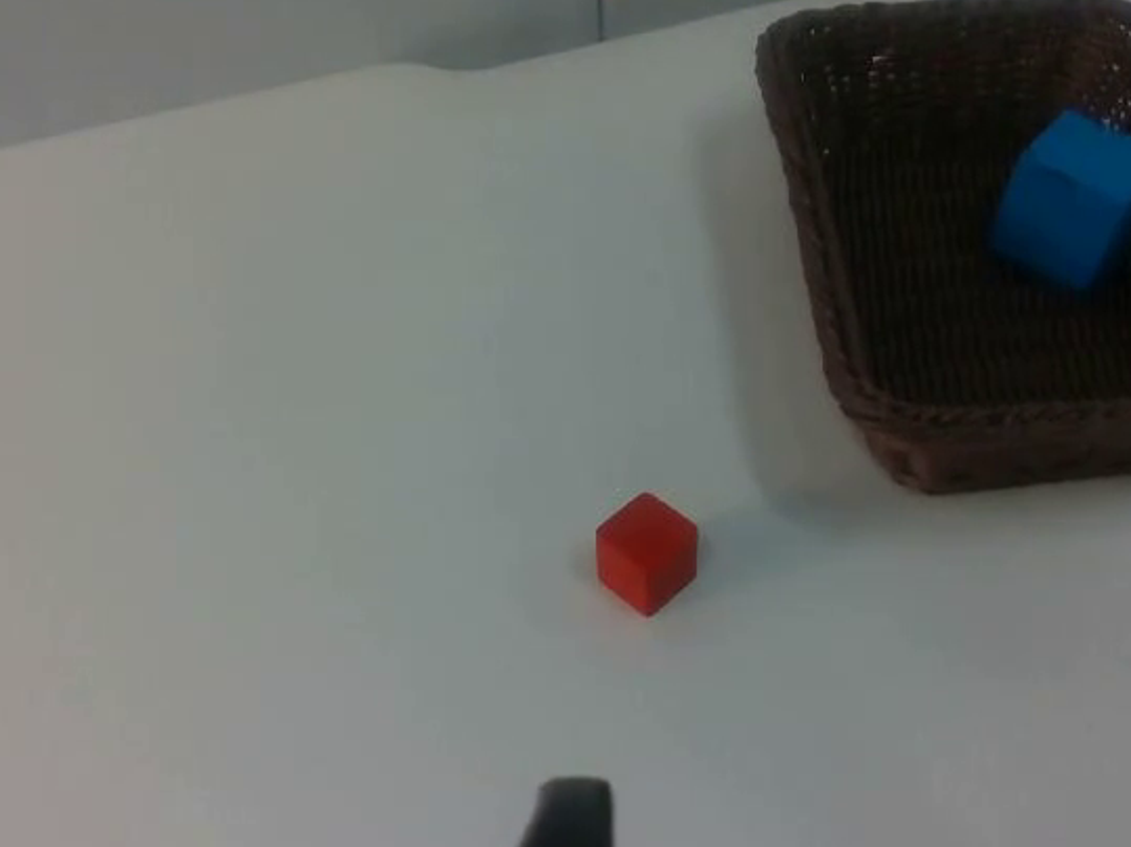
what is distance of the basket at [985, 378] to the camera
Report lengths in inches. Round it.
about 22 inches
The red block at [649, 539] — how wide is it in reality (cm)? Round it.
about 4 centimetres
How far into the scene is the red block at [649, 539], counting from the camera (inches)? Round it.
about 19 inches
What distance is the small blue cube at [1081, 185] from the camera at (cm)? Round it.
about 54 centimetres
